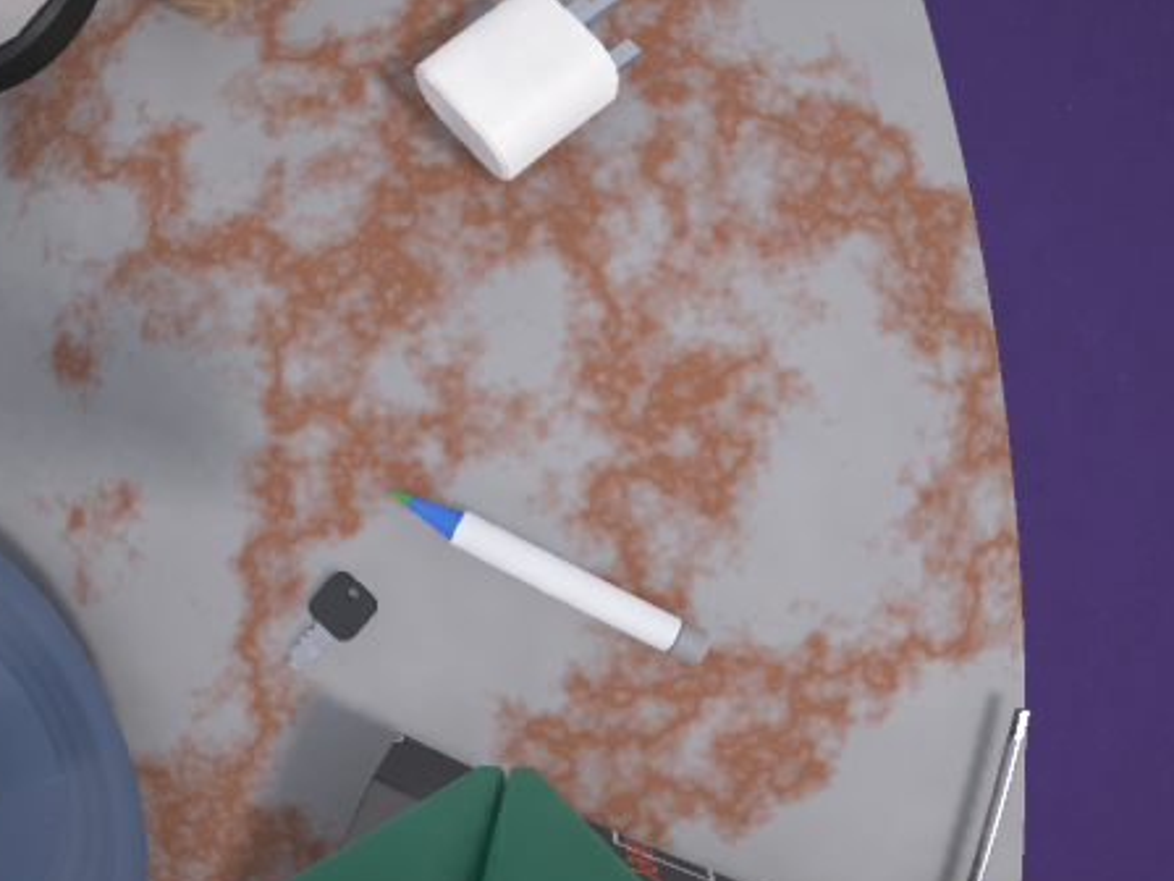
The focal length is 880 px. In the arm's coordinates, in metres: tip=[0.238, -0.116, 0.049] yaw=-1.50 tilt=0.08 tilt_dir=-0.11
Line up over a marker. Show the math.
Marker: at (564, 580)
Spot straight below the gripper: (533, 633)
Gap right in the image ≈ 0.009 m
Gap up in the image ≈ 0.017 m
Image right, in the arm's axes = (cos(yaw), sin(yaw)) = (cos(-1.50), sin(-1.50)) = (0.071, -0.997)
Image up, in the arm's axes = (-sin(yaw), cos(yaw)) = (0.997, 0.071)
Move = gap right × image right + gap up × image up = 0.009 × (0.071, -0.997) + 0.017 × (0.997, 0.071) = (0.018, -0.008) m
Goal = tip + move = (0.238, -0.116) + (0.018, -0.008) = (0.256, -0.124) m
Length of the move = √(0.018² + (-0.008)²) = 0.01970 m
Lined up before the move (within 0.02 m)? 0.01970 < 0.02, so yes
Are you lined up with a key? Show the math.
Key: at (334, 617)
Spot straight below the gripper: (533, 633)
Gap right in the image ≈ -0.063 m
Gap up in the image ≈ 0.003 m
Image right, in the arm's axes = (cos(yaw), sin(yaw)) = (cos(-1.50), sin(-1.50)) = (0.071, -0.997)
Image up, in the arm's axes = (-sin(yaw), cos(yaw)) = (0.997, 0.071)
Move = gap right × image right + gap up × image up = -0.063 × (0.071, -0.997) + 0.003 × (0.997, 0.071) = (-0.001, 0.063) m
Goal = tip + move = (0.238, -0.116) + (-0.001, 0.063) = (0.237, -0.053) m
Length of the move = √((-0.001)² + 0.063²) = 0.063 m
Lined up (within 0.02 m)? 0.063 ≥ 0.02, so no
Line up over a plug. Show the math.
Plug: at (525, 77)
Spot straight below the gripper: (533, 633)
Gap right in the image ≈ -0.003 m
Gap up in the image ≈ 0.164 m
Image right, in the arm's axes = (cos(yaw), sin(yaw)) = (cos(-1.50), sin(-1.50)) = (0.071, -0.997)
Image up, in the arm's axes = (-sin(yaw), cos(yaw)) = (0.997, 0.071)
Move = gap right × image right + gap up × image up = -0.003 × (0.071, -0.997) + 0.164 × (0.997, 0.071) = (0.163, 0.015) m
Goal = tip + move = (0.238, -0.116) + (0.163, 0.015) = (0.401, -0.101) m
Length of the move = √(0.163² + 0.015²) = 0.164 m
Lined up before the move (within 0.02 m)? 0.164 ≥ 0.02, so no
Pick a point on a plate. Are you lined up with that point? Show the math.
Plate: at (30, 717)
Spot straight below the gripper: (533, 633)
Gap right in the image ≈ -0.181 m
Gap up in the image ≈ -0.038 m
Image right, in the arm's axes = (cos(yaw), sin(yaw)) = (cos(-1.50), sin(-1.50)) = (0.071, -0.997)
Image up, in the arm's axes = (-sin(yaw), cos(yaw)) = (0.997, 0.071)
Move = gap right × image right + gap up × image up = -0.181 × (0.071, -0.997) + (-0.038) × (0.997, 0.071) = (-0.051, 0.178) m
Goal = tip + move = (0.238, -0.116) + (-0.051, 0.178) = (0.187, 0.062) m
Length of the move = √((-0.051)² + 0.178²) = 0.185 m
Lined up (within 0.02 m)? 0.185 ≥ 0.02, so no
